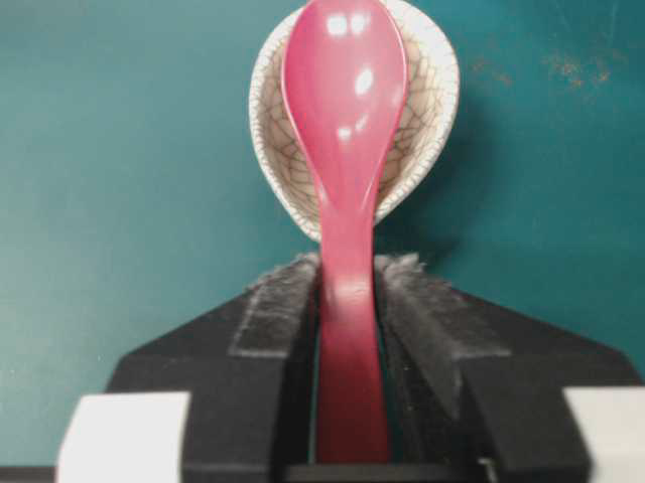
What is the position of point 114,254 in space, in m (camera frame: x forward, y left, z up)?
(0.196, 0.061, -0.001)

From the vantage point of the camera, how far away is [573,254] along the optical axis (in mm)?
195

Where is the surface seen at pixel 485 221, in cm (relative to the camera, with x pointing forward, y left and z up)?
(20.0, -5.1, 0.9)

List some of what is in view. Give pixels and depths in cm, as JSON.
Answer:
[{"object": "small crackle-glazed beige dish", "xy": [428, 111], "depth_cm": 18.0}]

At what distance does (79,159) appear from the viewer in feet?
0.693

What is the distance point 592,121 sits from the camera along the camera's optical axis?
21.7 cm

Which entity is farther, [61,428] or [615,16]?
[615,16]

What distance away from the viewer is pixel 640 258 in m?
0.194

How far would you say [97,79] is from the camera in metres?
0.226

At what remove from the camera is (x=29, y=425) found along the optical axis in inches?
6.78

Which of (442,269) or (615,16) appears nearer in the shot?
(442,269)

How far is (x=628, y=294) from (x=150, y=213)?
0.144 m

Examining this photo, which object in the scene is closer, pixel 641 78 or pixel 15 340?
pixel 15 340

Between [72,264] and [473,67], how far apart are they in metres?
0.148

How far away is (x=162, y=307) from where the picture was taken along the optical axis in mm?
187

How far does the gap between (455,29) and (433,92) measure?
6.8cm

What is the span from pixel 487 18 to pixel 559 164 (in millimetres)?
66

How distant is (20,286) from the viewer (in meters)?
0.191
